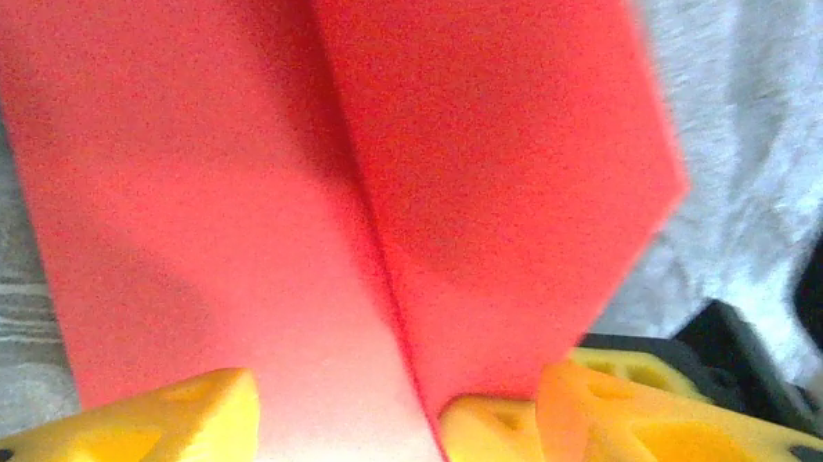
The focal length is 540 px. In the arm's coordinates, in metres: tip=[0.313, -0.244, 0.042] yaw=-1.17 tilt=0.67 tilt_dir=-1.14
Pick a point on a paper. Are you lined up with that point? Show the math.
Paper: at (284, 108)
Spot straight below the gripper: (315, 319)
Offset right in the picture ≈ -0.003 m
Offset up in the picture ≈ 0.046 m
Picture right, in the arm's axes = (cos(yaw), sin(yaw)) = (cos(-1.17), sin(-1.17)) = (0.390, -0.921)
Picture up, in the arm's axes = (-sin(yaw), cos(yaw)) = (0.921, 0.390)
Move = offset right × picture right + offset up × picture up = -0.003 × (0.390, -0.921) + 0.046 × (0.921, 0.390) = (0.041, 0.021) m
Goal = tip + move = (0.313, -0.244) + (0.041, 0.021) = (0.354, -0.223) m
Length of the move = √(0.041² + 0.021²) = 0.046 m
Lined up (within 0.02 m)? 0.046 ≥ 0.02, so no
